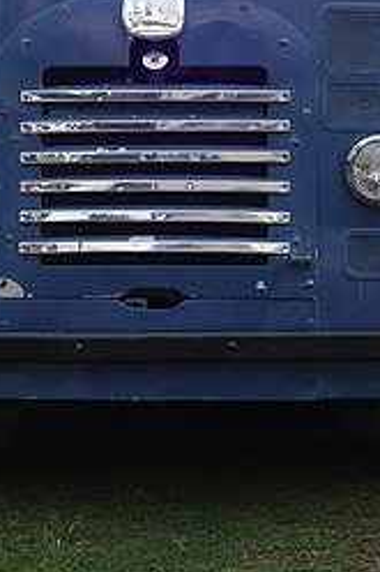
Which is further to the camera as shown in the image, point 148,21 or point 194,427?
point 194,427

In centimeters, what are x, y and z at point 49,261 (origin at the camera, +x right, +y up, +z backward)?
(-46, 8, -509)

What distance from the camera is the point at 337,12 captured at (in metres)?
5.14

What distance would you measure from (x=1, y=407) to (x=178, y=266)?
3124mm

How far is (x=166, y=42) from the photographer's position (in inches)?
199

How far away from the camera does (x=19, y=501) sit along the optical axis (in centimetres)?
569

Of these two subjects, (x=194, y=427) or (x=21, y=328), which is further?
(x=194, y=427)

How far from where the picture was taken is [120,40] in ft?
16.6

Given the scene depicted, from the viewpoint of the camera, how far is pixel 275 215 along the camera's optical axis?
5.03m

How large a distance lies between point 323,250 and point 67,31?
1.12m

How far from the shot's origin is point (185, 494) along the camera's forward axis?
5.76 meters

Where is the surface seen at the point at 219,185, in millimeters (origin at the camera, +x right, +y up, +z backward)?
(98, 326, -4999)

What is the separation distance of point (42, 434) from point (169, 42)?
2605mm

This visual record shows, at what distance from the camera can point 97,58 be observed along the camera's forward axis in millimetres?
5043

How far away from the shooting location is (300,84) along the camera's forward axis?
5074 millimetres

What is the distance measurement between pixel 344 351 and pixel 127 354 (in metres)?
0.70

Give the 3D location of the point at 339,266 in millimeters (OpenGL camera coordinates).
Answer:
(495, 66, -5104)

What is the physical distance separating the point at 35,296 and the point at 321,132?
3.58 feet

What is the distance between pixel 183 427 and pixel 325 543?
215 cm

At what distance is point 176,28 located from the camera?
503 cm
